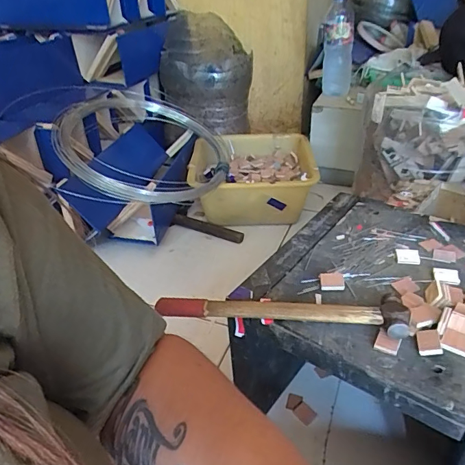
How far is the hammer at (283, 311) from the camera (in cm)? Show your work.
Edge pixels: (156, 301), (411, 326)
True size across the view ≈ 25.3 cm
Size in pixels = sqrt((411 - 156)^2 + (326 - 301)^2) = 256 px
Focal length ≈ 430 px
Depth = focal length * true size / size in pixels = 430 * 25.3 / 256 = 42.5 cm
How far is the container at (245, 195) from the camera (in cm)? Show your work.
Edge pixels: (186, 179), (319, 179)
True size across the view ≈ 31.1 cm
Size in pixels = 319 - 186 = 133 px
Depth = focal length * true size / size in pixels = 430 * 31.1 / 133 = 100.5 cm
